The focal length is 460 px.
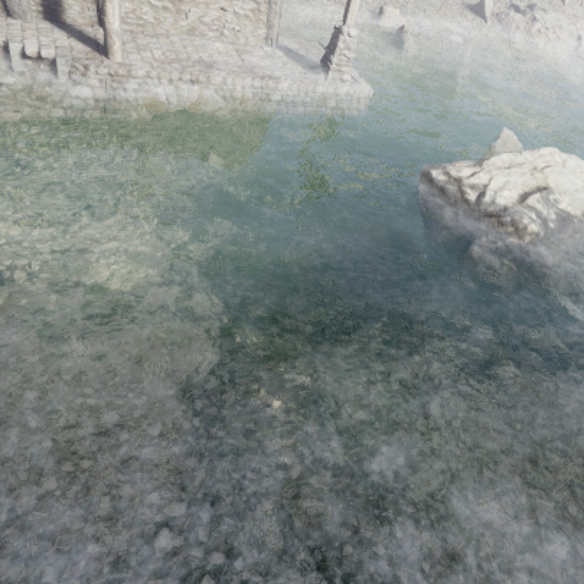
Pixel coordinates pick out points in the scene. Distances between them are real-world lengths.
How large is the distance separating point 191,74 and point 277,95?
103 inches

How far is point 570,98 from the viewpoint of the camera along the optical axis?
19.5m

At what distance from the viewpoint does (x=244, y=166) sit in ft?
40.1

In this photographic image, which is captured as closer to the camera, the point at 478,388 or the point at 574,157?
the point at 478,388

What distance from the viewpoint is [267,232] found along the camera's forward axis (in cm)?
1061

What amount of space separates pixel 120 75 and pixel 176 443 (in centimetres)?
958

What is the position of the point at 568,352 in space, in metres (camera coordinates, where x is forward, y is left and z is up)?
(9.36, -5.95, -1.30)

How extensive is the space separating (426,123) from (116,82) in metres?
9.79

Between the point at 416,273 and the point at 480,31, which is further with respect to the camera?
the point at 480,31

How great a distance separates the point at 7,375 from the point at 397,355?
6.33 m

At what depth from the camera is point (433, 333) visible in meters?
9.17

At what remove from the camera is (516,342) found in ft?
30.6

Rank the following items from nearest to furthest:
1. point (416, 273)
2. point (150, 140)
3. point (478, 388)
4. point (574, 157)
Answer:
point (478, 388) → point (416, 273) → point (150, 140) → point (574, 157)

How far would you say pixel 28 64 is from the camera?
12057 mm

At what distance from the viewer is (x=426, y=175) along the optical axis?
11.0 m

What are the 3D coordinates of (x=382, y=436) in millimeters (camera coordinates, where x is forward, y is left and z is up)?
(7346, -1487, -2315)

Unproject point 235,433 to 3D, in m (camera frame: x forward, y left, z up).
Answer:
(7.13, 0.81, -2.13)

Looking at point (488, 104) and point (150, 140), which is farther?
point (488, 104)

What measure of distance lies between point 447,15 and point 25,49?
1848cm

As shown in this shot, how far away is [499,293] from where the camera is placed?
1040 centimetres

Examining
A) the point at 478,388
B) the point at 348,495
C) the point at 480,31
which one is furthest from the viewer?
the point at 480,31

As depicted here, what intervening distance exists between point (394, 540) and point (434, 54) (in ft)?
63.6

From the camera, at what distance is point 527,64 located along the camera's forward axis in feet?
67.1
